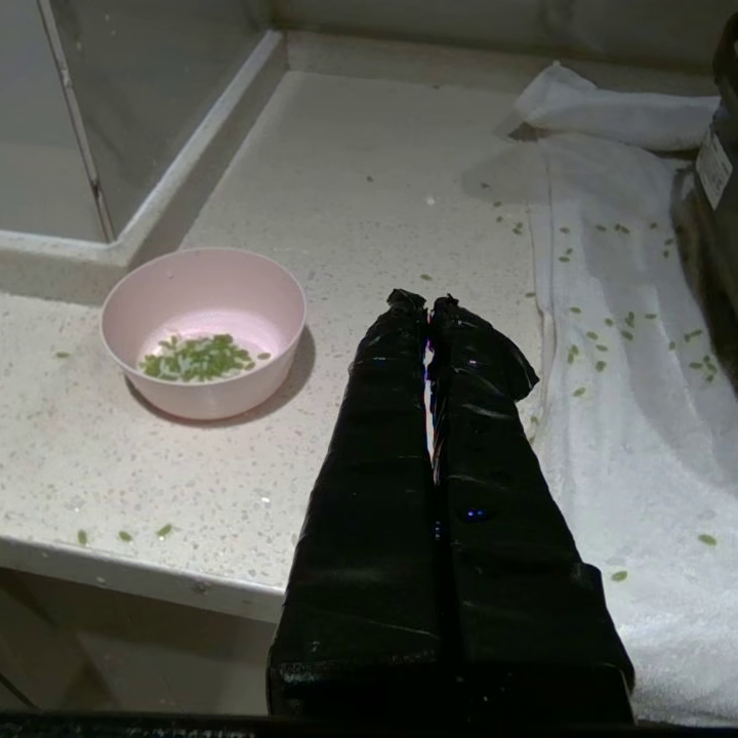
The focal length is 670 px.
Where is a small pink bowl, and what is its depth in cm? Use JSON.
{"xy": [198, 293], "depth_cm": 44.2}
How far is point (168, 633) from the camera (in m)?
0.44
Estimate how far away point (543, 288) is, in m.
0.49
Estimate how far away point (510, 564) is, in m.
0.08
